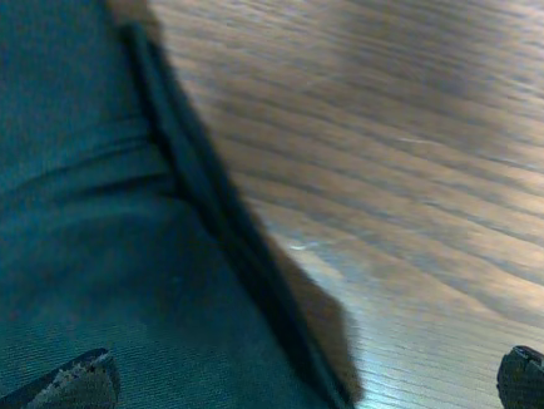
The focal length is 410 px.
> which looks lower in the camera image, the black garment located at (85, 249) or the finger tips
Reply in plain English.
The finger tips are lower in the camera image.
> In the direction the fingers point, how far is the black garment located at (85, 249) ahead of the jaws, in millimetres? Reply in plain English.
The forward distance from the fingertips along the gripper's axis to the black garment located at (85, 249) is 85mm.
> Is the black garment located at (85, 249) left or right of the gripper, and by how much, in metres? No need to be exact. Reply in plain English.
I need to move sideways to line up with the black garment located at (85, 249), and the move is 0.10m left.
